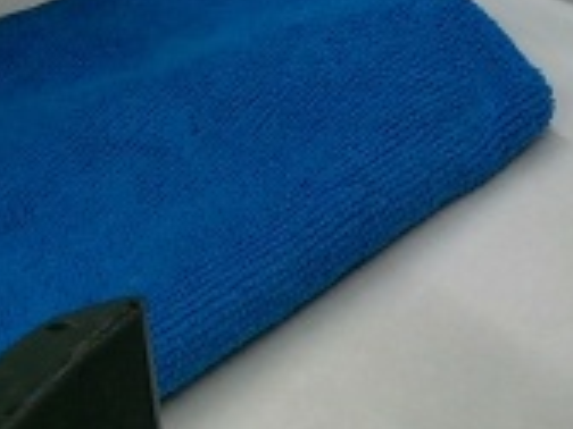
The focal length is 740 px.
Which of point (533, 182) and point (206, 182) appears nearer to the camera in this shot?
point (533, 182)

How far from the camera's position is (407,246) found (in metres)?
0.177

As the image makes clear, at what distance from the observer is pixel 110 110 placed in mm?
229

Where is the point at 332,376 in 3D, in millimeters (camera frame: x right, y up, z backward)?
(10, -36, -162)

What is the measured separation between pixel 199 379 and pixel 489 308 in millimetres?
69

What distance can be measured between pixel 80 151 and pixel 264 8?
0.068m

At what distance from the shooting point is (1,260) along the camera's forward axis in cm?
21.1

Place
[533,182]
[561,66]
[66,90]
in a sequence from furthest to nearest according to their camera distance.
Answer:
[66,90] → [561,66] → [533,182]

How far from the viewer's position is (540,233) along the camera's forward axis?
165 millimetres

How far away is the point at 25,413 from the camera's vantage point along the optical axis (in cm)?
7.3

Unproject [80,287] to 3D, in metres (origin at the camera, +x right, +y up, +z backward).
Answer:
(-0.049, -0.018, -0.192)

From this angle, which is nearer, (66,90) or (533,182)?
(533,182)

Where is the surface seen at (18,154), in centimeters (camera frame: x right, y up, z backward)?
(-7.5, 1.6, -23.3)

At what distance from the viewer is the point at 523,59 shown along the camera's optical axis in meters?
0.182

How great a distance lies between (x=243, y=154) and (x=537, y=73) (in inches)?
3.03

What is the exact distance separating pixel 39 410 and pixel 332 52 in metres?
0.146

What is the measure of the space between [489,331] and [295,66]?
0.092 metres

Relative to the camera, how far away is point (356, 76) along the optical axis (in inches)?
7.65

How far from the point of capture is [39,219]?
8.46 inches

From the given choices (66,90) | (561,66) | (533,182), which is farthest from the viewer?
(66,90)

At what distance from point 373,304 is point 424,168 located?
0.116 feet

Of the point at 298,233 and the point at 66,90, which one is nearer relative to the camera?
the point at 298,233

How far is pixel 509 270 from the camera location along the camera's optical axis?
0.532ft
